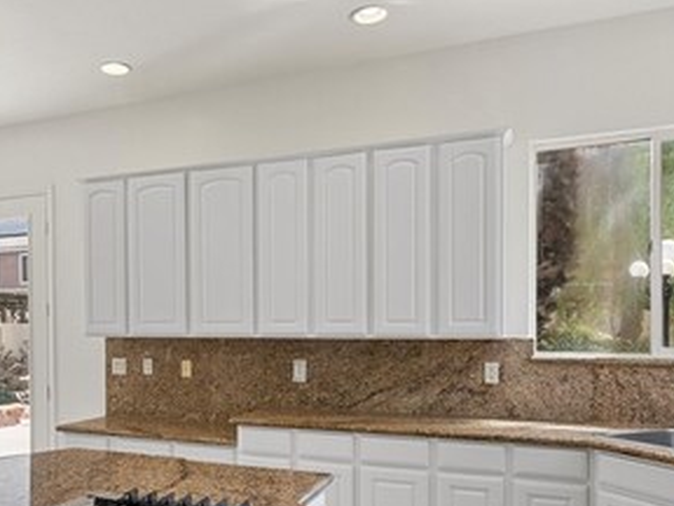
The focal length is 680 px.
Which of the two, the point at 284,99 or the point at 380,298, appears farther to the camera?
the point at 284,99

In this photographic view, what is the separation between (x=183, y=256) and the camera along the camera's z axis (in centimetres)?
401

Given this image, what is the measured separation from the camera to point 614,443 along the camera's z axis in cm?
300

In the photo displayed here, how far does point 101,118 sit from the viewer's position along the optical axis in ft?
15.7

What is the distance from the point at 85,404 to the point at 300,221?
2.14 m

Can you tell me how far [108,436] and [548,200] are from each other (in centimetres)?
277

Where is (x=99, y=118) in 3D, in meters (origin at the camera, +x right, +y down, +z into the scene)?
(-1.70, -0.96, 4.79)

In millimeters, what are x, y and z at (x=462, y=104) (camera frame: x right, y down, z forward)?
(659, -807, 4090)

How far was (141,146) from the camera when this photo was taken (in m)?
4.67

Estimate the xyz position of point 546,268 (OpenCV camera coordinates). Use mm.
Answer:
(1098, 101, 3960)

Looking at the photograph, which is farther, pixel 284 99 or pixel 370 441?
pixel 284 99

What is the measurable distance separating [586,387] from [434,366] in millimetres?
759

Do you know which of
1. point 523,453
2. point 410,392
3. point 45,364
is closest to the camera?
point 523,453

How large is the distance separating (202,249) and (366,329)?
1.07 meters

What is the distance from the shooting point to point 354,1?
348 cm

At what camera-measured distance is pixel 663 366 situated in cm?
363

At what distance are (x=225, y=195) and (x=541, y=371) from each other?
1.97 metres

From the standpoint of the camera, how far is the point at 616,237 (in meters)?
3.91

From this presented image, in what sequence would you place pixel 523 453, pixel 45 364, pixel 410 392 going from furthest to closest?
pixel 45 364 > pixel 410 392 > pixel 523 453

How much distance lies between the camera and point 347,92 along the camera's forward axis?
4294 millimetres

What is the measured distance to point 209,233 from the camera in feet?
13.0

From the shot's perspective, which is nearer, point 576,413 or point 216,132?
point 576,413

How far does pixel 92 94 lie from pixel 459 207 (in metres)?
2.54
